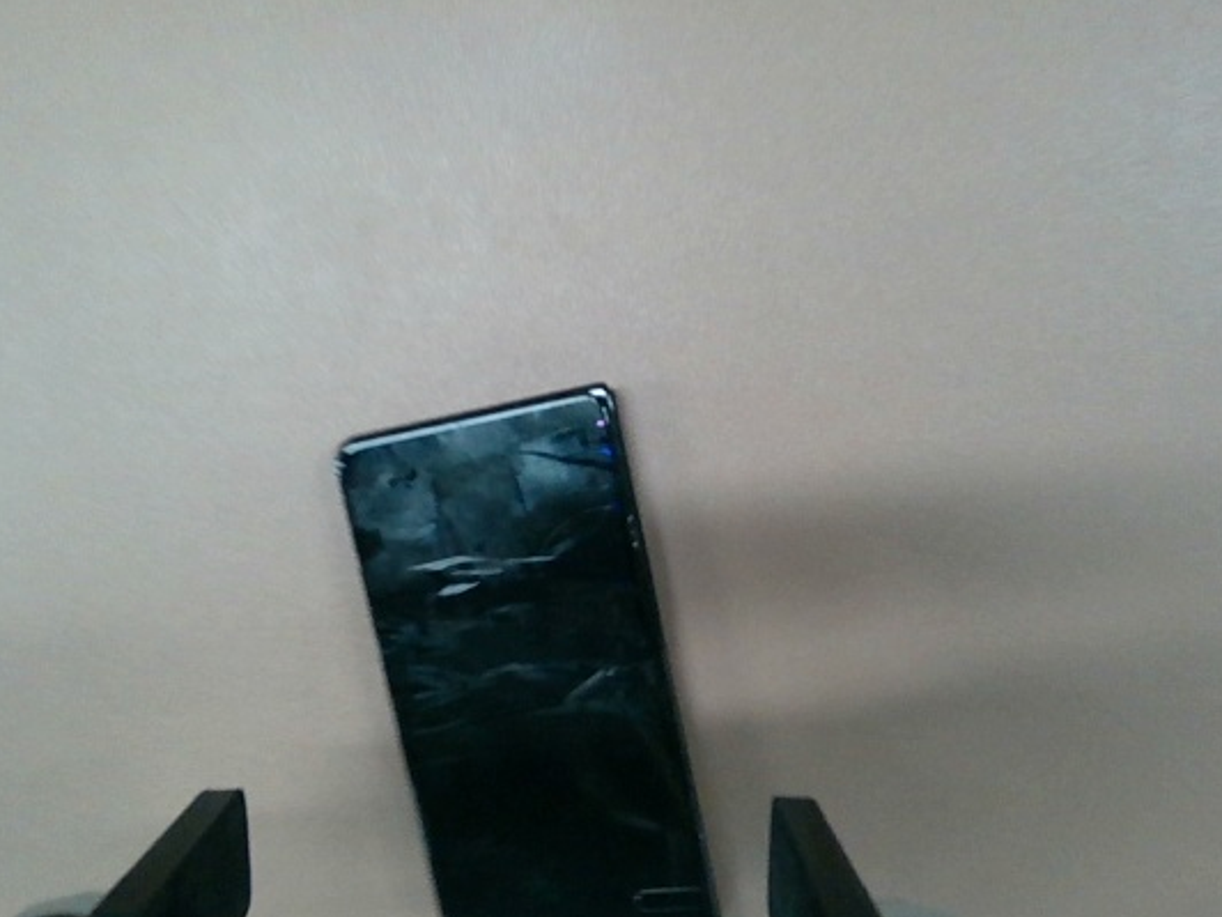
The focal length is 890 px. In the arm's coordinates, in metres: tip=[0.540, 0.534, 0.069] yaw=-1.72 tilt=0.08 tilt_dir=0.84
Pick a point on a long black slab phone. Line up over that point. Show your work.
Long black slab phone: at (529, 711)
Going straight down, the gripper lands at: (547, 710)
Offset right in the image ~ -0.005 m
Offset up in the image ~ -0.001 m
Image right, in the arm's axes = (cos(yaw), sin(yaw)) = (cos(-1.72), sin(-1.72)) = (-0.149, -0.989)
Image up, in the arm's axes = (-sin(yaw), cos(yaw)) = (0.989, -0.149)
Move = offset right * image right + offset up * image up = -0.005 * (-0.149, -0.989) + (-0.001) * (0.989, -0.149) = (0.000, 0.005) m
Target = tip + move = (0.540, 0.534) + (0.000, 0.005) = (0.540, 0.539) m
Distance to move = sqrt(0.000**2 + 0.005**2) = 0.005 m
Lined up before moving (within 0.02 m)? 0.005 < 0.02, so yes
